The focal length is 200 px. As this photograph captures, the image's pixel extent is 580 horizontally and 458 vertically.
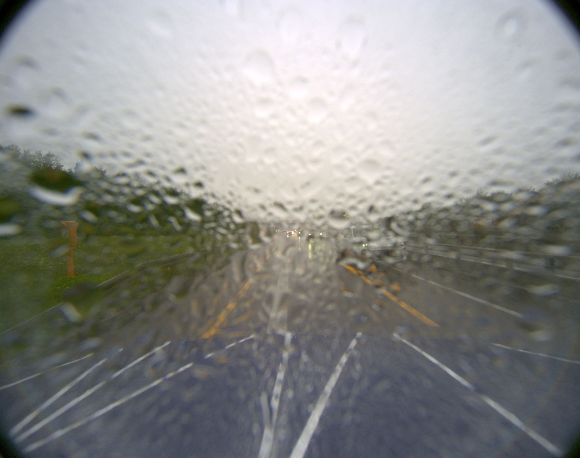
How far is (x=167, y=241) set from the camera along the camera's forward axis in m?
21.6

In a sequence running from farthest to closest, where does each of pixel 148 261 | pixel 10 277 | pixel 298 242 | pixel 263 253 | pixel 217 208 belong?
1. pixel 217 208
2. pixel 298 242
3. pixel 263 253
4. pixel 148 261
5. pixel 10 277

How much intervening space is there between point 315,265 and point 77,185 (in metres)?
43.3

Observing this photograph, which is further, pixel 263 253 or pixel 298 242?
pixel 298 242

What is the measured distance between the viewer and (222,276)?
7362 mm

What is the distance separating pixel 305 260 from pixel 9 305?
9403mm

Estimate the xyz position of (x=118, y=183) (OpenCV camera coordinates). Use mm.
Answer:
(-32976, -9116, 38921)

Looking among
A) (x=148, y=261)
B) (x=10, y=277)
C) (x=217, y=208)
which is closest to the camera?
(x=10, y=277)

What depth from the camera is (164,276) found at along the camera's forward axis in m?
6.51

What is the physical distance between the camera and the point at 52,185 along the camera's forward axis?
98.0ft

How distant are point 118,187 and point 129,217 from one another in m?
6.59

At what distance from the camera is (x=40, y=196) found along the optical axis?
2607 cm

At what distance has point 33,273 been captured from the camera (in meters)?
7.00

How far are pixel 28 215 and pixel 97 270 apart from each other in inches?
1208

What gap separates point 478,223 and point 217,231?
182 feet

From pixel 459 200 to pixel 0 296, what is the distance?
205 feet

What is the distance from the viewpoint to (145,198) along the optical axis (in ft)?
138

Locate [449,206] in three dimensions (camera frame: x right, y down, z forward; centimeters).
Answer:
(3675, -576, 4734)

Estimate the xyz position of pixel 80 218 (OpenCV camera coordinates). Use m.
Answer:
(-30.87, -1.92, 29.92)

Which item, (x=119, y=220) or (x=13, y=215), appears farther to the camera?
(x=119, y=220)

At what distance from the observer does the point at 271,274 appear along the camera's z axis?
7.42 m

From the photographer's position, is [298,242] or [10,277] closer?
[10,277]

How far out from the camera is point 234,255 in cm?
1276
